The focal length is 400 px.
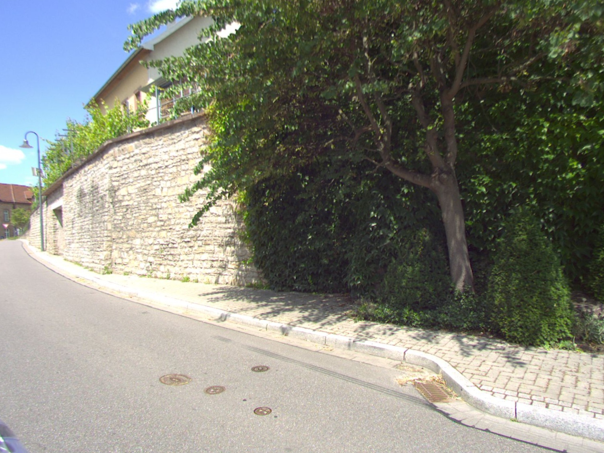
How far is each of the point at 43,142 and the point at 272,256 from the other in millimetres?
20487

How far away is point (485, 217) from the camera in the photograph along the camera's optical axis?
250 inches

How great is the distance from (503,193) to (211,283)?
650 centimetres

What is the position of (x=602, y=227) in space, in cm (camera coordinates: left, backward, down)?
(-413, -546, 1)

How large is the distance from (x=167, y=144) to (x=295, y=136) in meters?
4.18

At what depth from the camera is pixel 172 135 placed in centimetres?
1058

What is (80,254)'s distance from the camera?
15179 millimetres

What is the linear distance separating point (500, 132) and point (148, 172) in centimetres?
894

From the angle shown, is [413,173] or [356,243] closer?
[413,173]

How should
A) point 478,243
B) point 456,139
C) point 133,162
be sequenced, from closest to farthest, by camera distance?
point 456,139, point 478,243, point 133,162

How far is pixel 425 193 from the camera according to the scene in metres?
6.34

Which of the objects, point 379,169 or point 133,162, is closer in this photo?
point 379,169

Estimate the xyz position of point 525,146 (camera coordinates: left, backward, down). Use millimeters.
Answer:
(-3429, -6104, -1188)

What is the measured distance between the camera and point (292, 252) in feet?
26.2

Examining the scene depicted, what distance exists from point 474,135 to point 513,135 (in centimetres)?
57

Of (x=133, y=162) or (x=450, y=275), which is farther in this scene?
(x=133, y=162)

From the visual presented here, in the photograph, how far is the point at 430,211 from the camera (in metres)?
6.20

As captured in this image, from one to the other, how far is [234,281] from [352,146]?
4.25 m

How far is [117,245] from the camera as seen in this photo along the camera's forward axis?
40.3 feet

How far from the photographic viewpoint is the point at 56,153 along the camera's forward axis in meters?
22.2

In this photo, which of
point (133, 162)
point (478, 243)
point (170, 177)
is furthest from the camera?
point (133, 162)

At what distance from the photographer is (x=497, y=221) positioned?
633 cm

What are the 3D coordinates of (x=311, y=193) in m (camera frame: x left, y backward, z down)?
(-0.18, -7.94, -0.63)
